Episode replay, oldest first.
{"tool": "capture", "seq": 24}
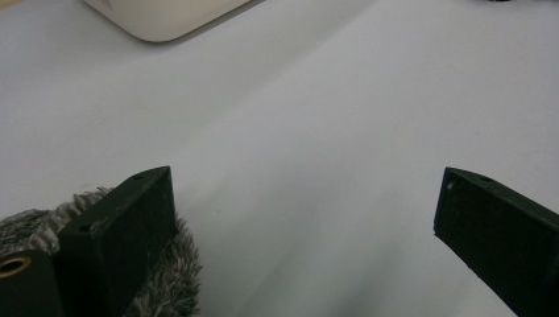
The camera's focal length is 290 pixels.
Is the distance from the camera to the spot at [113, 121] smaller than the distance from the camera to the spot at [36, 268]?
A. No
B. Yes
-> A. No
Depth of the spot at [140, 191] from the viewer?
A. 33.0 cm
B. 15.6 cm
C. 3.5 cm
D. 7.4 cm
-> D. 7.4 cm
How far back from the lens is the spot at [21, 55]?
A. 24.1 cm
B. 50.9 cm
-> A. 24.1 cm
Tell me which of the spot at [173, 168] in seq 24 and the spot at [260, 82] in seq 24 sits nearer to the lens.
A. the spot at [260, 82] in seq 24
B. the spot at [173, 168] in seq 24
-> B. the spot at [173, 168] in seq 24
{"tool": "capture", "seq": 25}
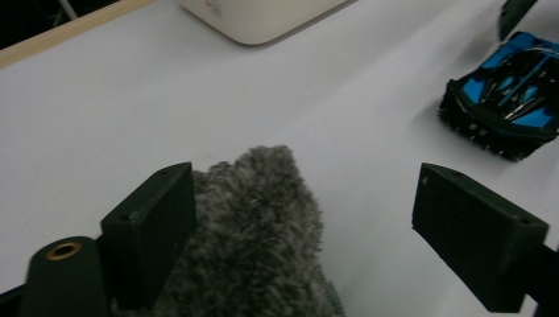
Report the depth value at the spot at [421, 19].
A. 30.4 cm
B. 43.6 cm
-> A. 30.4 cm
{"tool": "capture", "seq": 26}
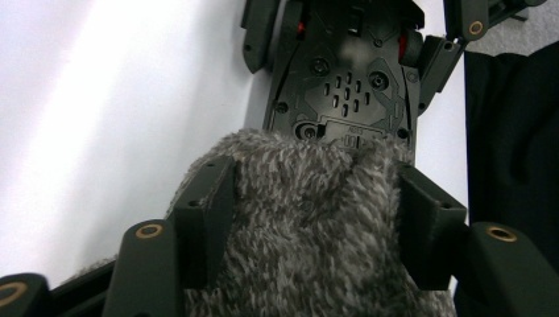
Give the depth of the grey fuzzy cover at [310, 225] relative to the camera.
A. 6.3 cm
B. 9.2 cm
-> B. 9.2 cm
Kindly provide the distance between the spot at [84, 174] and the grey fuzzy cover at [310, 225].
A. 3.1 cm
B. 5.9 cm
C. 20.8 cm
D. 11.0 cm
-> D. 11.0 cm
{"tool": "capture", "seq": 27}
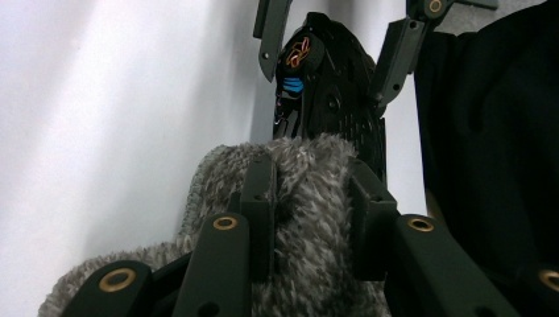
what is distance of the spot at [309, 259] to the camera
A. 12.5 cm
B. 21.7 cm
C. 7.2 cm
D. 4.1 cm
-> C. 7.2 cm
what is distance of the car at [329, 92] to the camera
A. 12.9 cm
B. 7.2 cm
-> A. 12.9 cm
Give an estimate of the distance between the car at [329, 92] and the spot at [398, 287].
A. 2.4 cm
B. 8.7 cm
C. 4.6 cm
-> B. 8.7 cm
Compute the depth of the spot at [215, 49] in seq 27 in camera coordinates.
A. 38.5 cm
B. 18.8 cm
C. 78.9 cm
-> B. 18.8 cm
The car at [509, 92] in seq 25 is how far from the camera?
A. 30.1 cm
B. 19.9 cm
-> B. 19.9 cm
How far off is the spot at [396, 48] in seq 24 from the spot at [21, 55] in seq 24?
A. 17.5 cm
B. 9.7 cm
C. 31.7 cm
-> C. 31.7 cm
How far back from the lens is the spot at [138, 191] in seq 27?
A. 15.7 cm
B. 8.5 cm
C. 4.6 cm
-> A. 15.7 cm
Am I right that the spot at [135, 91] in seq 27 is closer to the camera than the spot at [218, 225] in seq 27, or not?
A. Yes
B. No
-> B. No
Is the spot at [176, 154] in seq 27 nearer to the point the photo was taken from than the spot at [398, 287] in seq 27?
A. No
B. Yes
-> A. No
